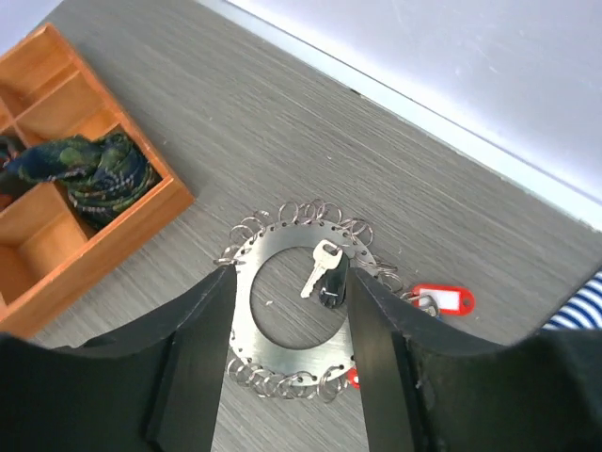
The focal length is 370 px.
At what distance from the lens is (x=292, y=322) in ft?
1.011

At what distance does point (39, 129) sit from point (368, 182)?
336 millimetres

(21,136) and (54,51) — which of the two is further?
(54,51)

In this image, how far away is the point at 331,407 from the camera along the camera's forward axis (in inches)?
11.20

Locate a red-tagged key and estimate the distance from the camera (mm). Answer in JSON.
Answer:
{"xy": [442, 301], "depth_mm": 288}

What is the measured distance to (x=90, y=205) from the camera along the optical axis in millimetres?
312

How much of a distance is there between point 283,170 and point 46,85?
30.0 cm

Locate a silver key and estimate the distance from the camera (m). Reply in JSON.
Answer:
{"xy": [324, 257], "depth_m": 0.315}

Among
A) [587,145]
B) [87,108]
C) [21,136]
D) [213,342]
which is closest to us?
[213,342]

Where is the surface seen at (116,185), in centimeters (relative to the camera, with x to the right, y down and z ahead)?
(-15.0, -3.8, 30.7)

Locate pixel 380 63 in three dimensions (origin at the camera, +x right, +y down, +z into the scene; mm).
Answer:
(81, -160, 352)

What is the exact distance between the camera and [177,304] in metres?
0.102

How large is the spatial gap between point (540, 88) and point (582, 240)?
4.96 inches

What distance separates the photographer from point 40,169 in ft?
0.933

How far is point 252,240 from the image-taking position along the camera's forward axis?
33.3 centimetres

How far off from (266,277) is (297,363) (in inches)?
3.00

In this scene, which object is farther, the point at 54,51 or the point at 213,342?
the point at 54,51

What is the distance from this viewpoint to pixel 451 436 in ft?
0.200

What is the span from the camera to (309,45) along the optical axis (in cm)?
38.8

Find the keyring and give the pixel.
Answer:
(293, 362)
